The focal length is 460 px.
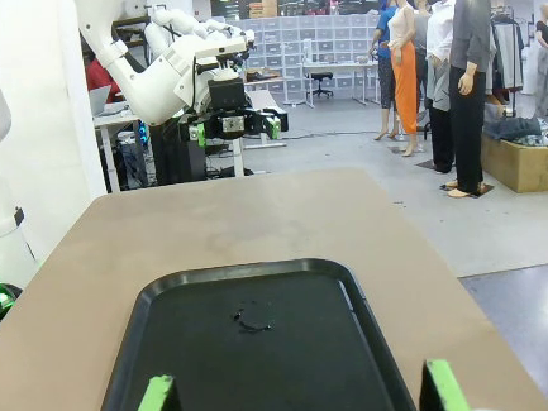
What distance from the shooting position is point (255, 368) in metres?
0.40

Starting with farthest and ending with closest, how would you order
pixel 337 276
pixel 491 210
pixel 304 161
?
pixel 304 161, pixel 491 210, pixel 337 276

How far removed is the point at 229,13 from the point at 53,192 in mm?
4655

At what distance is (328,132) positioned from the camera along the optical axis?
5.13 m

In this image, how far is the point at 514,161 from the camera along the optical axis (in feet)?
10.17

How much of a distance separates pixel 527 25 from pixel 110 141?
237.37 inches

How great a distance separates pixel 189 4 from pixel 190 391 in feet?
20.33

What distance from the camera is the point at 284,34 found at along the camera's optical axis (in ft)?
18.72

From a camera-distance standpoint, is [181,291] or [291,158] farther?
[291,158]

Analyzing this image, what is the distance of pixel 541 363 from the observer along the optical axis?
149.5 cm

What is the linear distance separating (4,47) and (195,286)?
162.5cm

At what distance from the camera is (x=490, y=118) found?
3.61 metres

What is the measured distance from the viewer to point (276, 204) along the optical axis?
0.81 metres

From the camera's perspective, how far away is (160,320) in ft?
1.61

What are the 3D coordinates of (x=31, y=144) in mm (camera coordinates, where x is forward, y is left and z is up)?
(1758, 1022, 270)

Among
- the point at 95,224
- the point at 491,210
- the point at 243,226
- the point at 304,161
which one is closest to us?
the point at 243,226

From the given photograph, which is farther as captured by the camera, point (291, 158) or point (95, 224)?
point (291, 158)

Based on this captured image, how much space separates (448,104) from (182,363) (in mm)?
3443

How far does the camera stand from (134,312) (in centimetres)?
48.9

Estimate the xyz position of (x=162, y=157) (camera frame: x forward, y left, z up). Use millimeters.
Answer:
(2938, 722, 319)

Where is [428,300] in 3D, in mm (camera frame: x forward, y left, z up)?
(475, -168, -101)

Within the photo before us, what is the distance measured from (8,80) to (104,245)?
1.36 m

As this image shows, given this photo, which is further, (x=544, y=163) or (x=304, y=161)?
(x=304, y=161)
